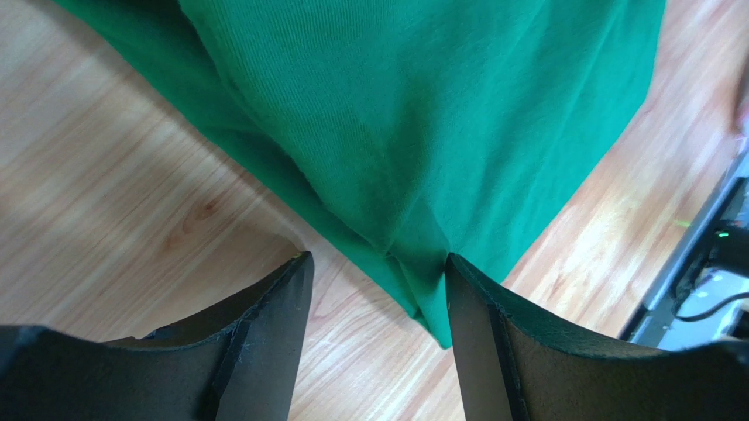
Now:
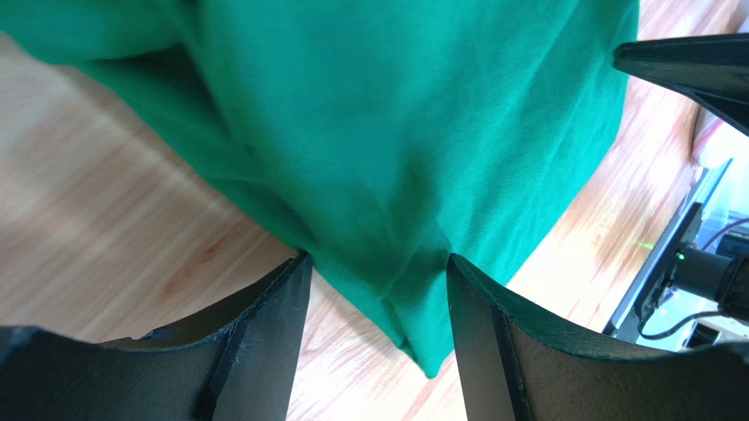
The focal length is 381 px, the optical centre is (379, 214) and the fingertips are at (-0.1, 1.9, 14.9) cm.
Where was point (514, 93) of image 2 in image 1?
[523, 20]
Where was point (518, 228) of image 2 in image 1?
[535, 188]
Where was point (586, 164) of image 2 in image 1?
[612, 121]
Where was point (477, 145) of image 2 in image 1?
[482, 80]
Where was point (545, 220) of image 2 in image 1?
[567, 182]
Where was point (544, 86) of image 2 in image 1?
[562, 24]
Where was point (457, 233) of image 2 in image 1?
[468, 190]
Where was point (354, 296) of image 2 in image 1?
[362, 260]
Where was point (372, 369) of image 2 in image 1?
[385, 340]
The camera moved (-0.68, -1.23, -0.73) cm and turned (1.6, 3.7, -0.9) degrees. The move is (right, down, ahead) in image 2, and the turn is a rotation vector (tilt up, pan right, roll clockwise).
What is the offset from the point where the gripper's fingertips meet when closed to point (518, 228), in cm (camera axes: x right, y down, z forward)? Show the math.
Same point in image 1: (535, 188)
Lens distortion: small
Without the rotation = (535, 188) rotated by (-1.6, -3.7, 0.9) degrees = (507, 201)
Disparity in y = 201 - 228 = -27 px
Pixels from centre = 201 - 214 = -13 px
Depth = (focal length · move down - pixels from centre · move ahead) / disparity = (381 · (-1.23) - (-13) · (-0.73)) / (-27) = (-468.63 - 9.49) / (-27) = -478.12 / (-27) = 17.7 cm
Right of the camera = (x - centre x) · depth / focal length = (518 - 379) · 17.7 / 381 = 6.5 cm
Down from the camera = (y - centre y) · depth / focal length = (228 - 214) · 17.7 / 381 = 0.7 cm
Offset = (right, down, depth) - fingertips = (6.5, 0.7, 17.7) - (-0.1, 1.9, 14.9) = (6.6, -1.2, 2.8) cm
Would closing now pinch that exact spot? no
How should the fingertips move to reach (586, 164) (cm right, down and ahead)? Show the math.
Same point in image 1: (612, 121)
Lens distortion: small
Without the rotation = (612, 121) rotated by (-1.6, -3.7, 0.9) degrees = (579, 139)
Disparity in y = 139 - 164 = -25 px
Pixels from centre = 139 - 214 = -75 px
Depth = (focal length · move down - pixels from centre · move ahead) / disparity = (381 · (-1.23) - (-75) · (-0.73)) / (-25) = (-468.63 - 54.75) / (-25) = -523.38 / (-25) = 20.9 cm
Right of the camera = (x - centre x) · depth / focal length = (586 - 379) · 20.9 / 381 = 11.4 cm
Down from the camera = (y - centre y) · depth / focal length = (164 - 214) · 20.9 / 381 = -2.7 cm
Offset = (right, down, depth) - fingertips = (11.4, -2.7, 20.9) - (-0.1, 1.9, 14.9) = (11.5, -4.6, 6.0) cm
Would closing now pinch that exact spot? no
